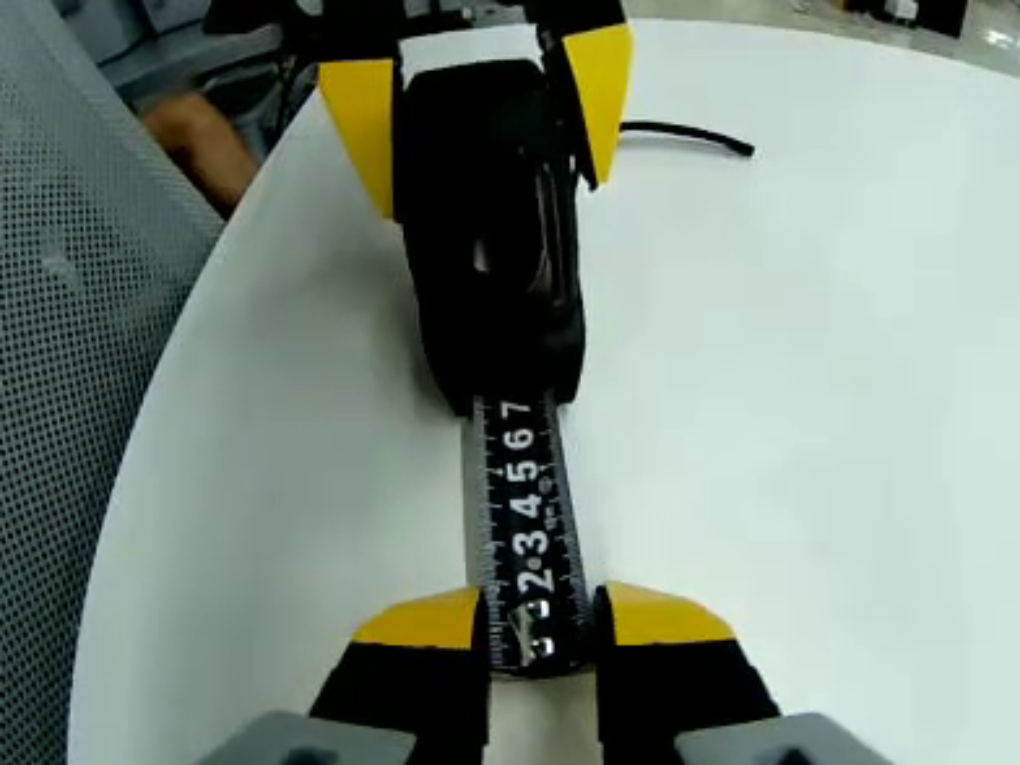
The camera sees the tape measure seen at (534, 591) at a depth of 4.5 inches.
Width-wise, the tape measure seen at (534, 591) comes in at 0.9 inches.
